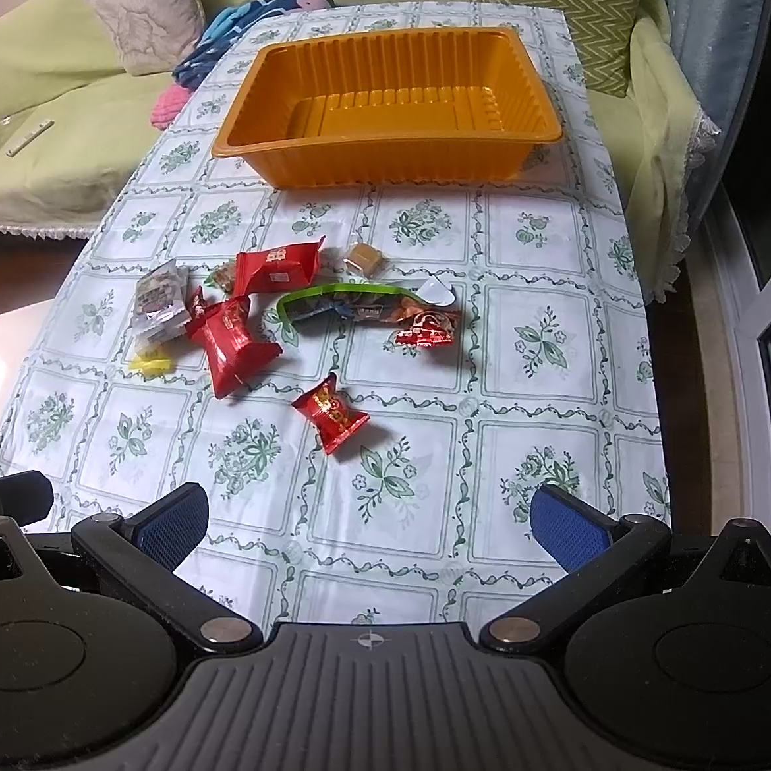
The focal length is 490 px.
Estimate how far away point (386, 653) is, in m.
0.053
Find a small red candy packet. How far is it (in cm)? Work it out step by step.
Location: (288, 266)
Opposite edges: (235, 277), (320, 261)
Apparent span = sqrt((320 - 235)^2 + (277 - 261)^2) = 86 px
True span: about 6.3 cm
Depth = focal length * true span / apparent span = 490 * 6.3 / 86 = 35.9 cm
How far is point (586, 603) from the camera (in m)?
0.061
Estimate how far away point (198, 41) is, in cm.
120.0
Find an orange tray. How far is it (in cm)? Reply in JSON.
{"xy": [420, 103], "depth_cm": 45.6}
